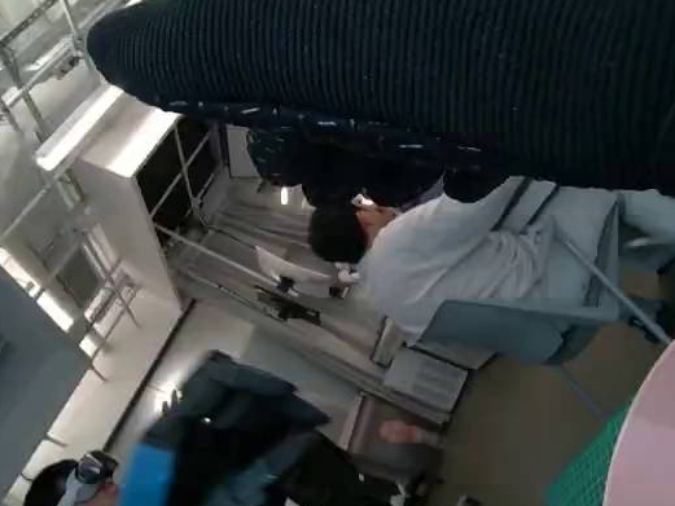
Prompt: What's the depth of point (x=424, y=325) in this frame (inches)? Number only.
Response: 50.2

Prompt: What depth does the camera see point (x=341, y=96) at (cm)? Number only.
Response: 8.1

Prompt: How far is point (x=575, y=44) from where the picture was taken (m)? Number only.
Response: 0.069

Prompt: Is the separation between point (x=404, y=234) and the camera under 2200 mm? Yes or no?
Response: Yes

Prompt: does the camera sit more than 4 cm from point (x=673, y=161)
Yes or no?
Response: Yes

